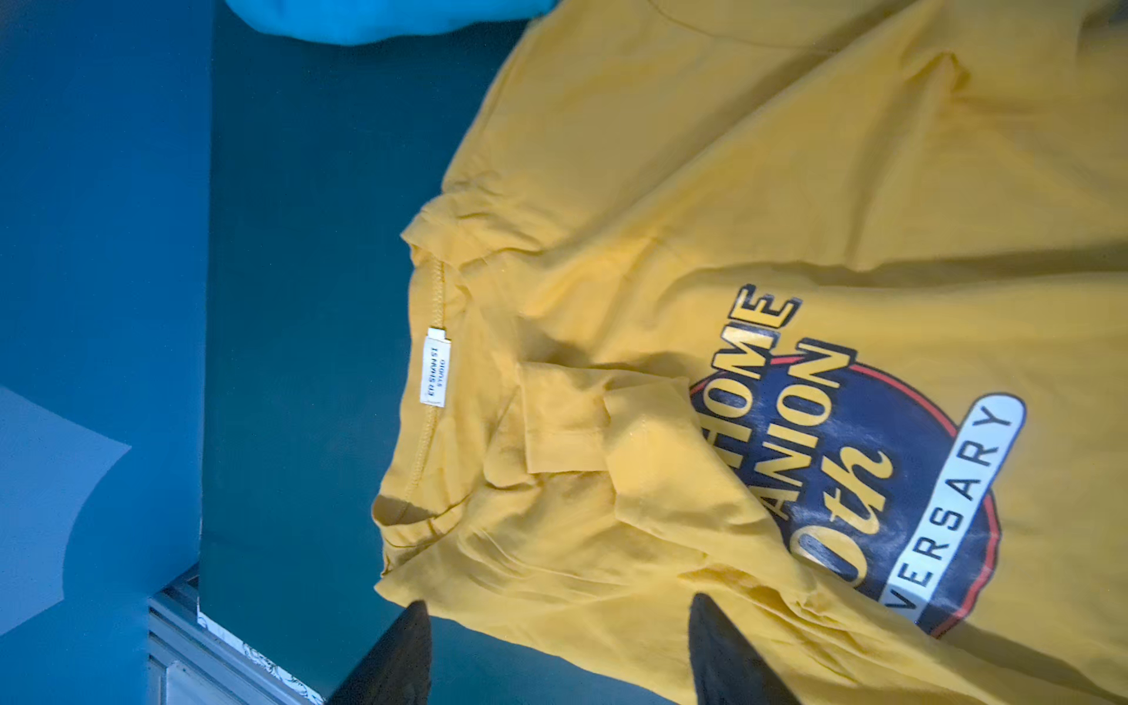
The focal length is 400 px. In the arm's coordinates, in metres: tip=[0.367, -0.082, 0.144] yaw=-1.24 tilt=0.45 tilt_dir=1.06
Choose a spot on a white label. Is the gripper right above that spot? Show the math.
White label: pixel (993, 424)
Spot straight below the gripper: (623, 443)
Offset right in the picture ≈ 0.155 m
Offset up in the picture ≈ 0.018 m
Picture right, in the arm's axes = (cos(yaw), sin(yaw)) = (cos(-1.24), sin(-1.24)) = (0.325, -0.946)
Picture up, in the arm's axes = (-sin(yaw), cos(yaw)) = (0.946, 0.325)
Move = offset right · picture right + offset up · picture up = 0.155 · (0.325, -0.946) + 0.018 · (0.946, 0.325) = (0.067, -0.141) m
Goal = tip + move = (0.367, -0.082) + (0.067, -0.141) = (0.434, -0.223) m
Distance to move = √(0.067² + (-0.141)²) = 0.156 m
Lined up (within 0.02 m)? 0.156 ≥ 0.02, so no
